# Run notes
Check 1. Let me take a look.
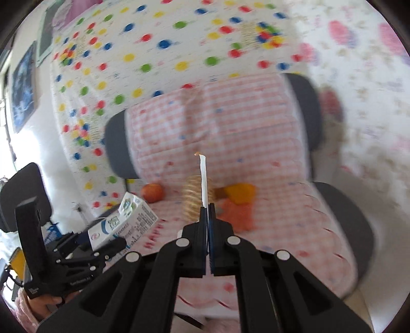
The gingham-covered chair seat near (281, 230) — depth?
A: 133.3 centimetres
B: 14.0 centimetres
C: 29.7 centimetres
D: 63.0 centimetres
C

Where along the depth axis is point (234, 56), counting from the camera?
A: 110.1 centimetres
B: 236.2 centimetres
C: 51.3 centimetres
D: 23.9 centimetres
C

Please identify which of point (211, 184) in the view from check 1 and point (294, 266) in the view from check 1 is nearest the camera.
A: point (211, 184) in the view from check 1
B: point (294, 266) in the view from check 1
B

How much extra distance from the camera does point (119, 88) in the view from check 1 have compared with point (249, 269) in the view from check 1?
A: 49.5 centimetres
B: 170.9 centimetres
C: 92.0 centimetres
A

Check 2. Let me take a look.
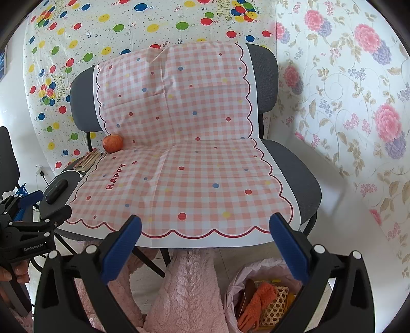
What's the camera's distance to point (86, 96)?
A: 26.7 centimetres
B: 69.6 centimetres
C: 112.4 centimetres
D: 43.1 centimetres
D

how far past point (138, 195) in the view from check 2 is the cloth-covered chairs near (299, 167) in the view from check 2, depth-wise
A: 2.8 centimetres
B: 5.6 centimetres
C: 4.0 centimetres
B

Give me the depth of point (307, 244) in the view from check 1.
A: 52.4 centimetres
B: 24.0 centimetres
B

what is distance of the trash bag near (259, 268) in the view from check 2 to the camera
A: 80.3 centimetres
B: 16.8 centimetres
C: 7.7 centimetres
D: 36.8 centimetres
D

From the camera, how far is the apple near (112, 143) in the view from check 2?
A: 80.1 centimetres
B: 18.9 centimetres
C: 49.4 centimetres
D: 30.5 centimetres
C

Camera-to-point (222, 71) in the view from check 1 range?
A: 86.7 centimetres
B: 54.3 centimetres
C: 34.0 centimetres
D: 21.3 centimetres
B

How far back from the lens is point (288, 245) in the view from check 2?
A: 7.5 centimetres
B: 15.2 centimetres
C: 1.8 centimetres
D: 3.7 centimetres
A

